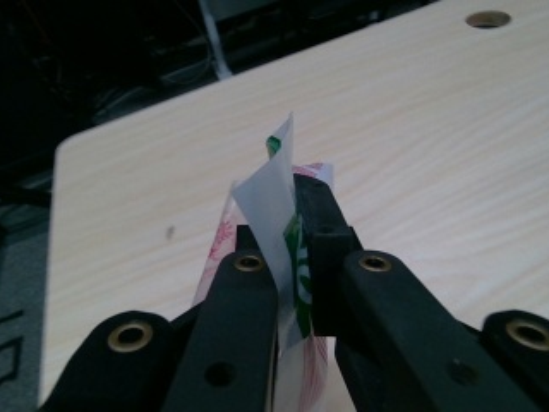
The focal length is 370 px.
**Depth to the spot at pixel column 180, row 114, please. In cm, please. Return JSON.**
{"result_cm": 43.9}

**distance from camera to the spot at pixel column 131, row 186 (cm)? Return JSON.**
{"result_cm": 36.8}

**Depth reading at the spot at pixel column 6, row 74 (cm)? Return JSON.**
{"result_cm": 116.9}

**Give me the depth of the spot at pixel column 424, row 88. In cm, please. Return JSON.**
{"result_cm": 39.3}

**I'd like to know the distance between the spot at pixel column 522, row 153 and the spot at pixel column 424, row 88. In cm, please. Return JSON.**
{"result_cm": 12.3}

